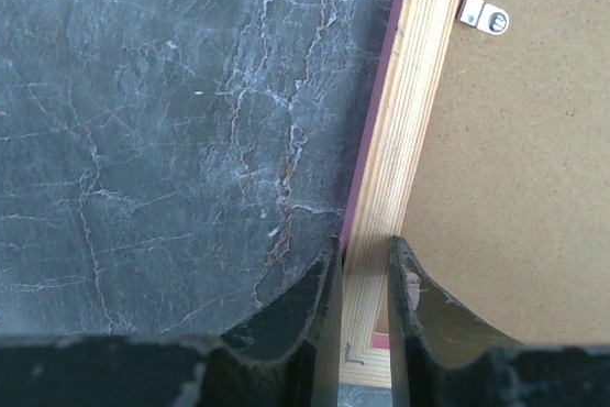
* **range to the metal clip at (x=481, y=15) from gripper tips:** 7.9cm
